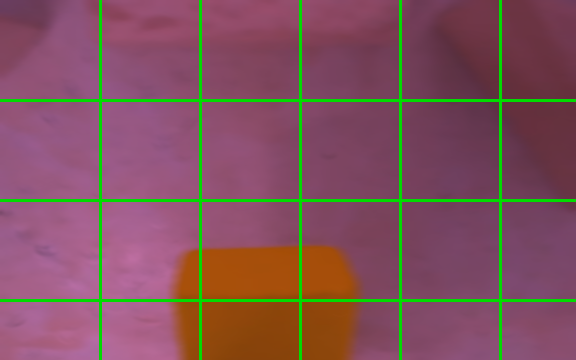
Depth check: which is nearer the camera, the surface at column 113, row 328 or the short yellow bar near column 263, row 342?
The short yellow bar near column 263, row 342

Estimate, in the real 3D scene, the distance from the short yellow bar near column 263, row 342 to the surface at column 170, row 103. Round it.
0.05 m

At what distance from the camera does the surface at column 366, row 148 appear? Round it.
0.09 m

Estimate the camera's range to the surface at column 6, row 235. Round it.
0.09 m

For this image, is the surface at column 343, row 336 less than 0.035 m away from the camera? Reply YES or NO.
NO

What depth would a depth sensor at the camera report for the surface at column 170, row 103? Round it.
0.09 m

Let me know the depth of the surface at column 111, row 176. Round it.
0.09 m

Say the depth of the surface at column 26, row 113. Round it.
0.09 m

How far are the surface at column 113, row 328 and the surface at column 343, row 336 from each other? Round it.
0.08 m

